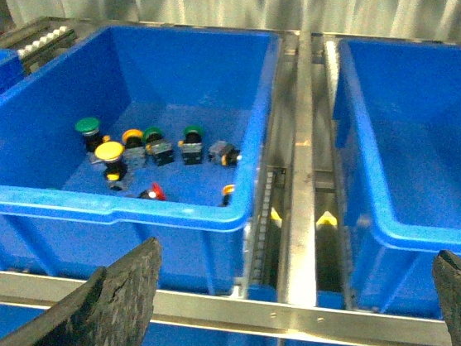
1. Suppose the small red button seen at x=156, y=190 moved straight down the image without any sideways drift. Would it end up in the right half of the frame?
No
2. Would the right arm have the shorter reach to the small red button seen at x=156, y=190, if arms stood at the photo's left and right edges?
No
